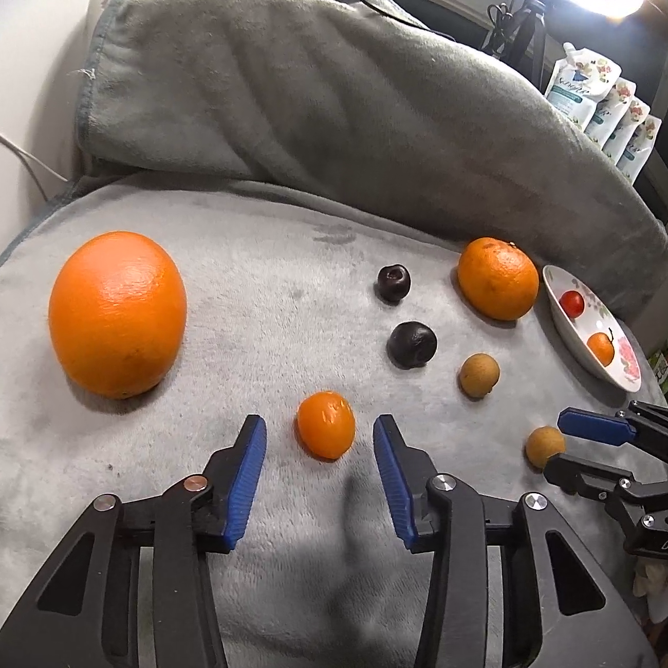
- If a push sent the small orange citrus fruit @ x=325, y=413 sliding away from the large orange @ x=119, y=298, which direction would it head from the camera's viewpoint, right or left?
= right
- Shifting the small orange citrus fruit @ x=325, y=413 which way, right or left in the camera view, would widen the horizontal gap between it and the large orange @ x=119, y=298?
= right
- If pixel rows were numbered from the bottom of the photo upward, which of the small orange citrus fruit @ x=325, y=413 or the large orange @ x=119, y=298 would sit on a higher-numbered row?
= the large orange
